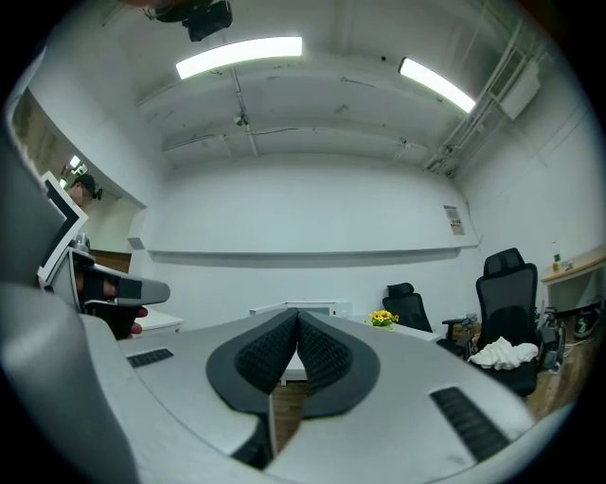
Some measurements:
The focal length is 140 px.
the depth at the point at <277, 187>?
Roughly 1.82 m.

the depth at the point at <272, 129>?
Roughly 1.64 m.

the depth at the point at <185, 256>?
Roughly 1.64 m.

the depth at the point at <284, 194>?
Roughly 1.78 m.

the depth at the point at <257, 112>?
Roughly 1.56 m.

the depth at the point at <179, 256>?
Roughly 1.63 m.

